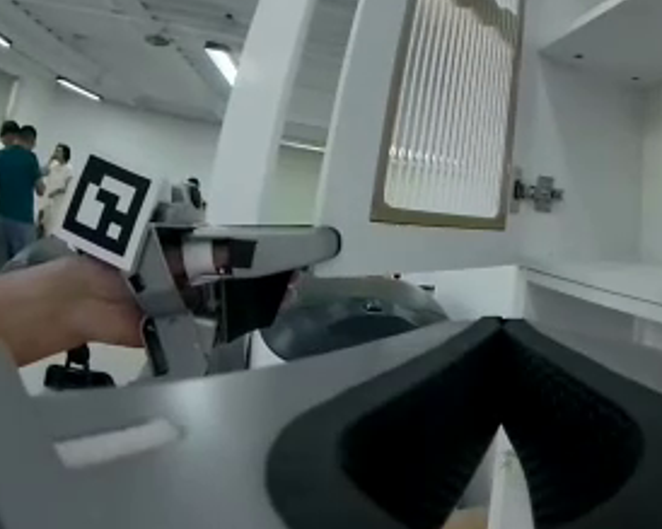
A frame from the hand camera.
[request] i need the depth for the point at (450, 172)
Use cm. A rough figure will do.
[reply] 36 cm, roughly.
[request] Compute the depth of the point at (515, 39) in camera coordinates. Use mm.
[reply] Roughly 367 mm from the viewpoint.
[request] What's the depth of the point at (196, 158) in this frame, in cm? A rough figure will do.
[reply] Approximately 466 cm.
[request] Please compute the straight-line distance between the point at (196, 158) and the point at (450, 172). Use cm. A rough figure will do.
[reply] They're about 479 cm apart.
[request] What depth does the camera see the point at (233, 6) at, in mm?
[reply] It's about 2251 mm away.
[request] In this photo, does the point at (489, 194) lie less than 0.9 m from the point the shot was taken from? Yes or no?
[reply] yes
